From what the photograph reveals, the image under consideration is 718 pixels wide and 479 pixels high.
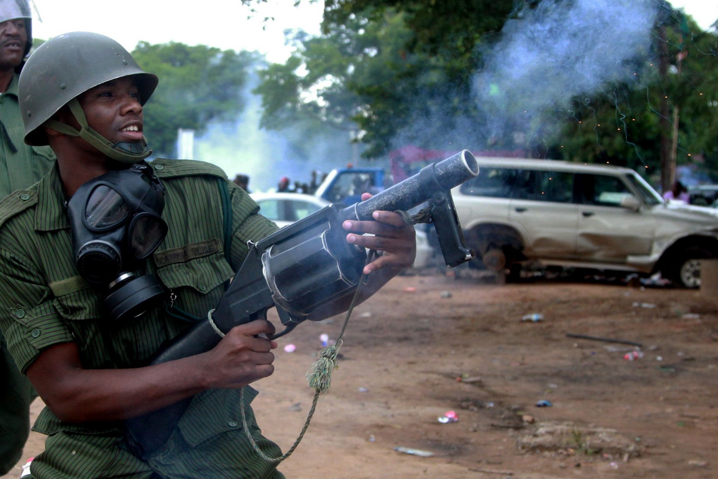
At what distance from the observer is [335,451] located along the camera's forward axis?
523 centimetres

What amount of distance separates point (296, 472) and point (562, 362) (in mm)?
3839

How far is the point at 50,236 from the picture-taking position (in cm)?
193

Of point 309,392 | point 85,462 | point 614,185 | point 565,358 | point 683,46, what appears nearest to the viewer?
point 85,462

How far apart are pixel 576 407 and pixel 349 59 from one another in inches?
1109

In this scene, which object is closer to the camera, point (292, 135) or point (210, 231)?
point (210, 231)

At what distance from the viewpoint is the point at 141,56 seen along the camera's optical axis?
4448cm

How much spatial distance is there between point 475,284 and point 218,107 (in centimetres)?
3454

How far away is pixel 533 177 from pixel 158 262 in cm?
1050

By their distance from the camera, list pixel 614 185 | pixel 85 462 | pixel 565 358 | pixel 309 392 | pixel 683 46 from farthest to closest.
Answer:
1. pixel 614 185
2. pixel 565 358
3. pixel 309 392
4. pixel 683 46
5. pixel 85 462

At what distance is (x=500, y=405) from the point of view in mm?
6536

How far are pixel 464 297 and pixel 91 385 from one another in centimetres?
1071

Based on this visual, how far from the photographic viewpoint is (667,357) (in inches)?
325

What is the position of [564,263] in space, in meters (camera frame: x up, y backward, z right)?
(-0.34, -13.51, 2.86)

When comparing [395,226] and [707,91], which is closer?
[395,226]

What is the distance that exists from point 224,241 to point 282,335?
0.27m

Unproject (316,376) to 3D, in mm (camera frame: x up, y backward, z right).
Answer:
(-293, -2025, -91)

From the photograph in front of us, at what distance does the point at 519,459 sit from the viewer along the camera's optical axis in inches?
207

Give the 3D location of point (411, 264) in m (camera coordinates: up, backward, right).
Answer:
(-0.06, -2.13, 0.12)

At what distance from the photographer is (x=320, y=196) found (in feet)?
51.2

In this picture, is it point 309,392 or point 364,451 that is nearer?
point 364,451

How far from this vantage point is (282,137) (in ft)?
153

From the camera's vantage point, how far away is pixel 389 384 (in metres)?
7.12
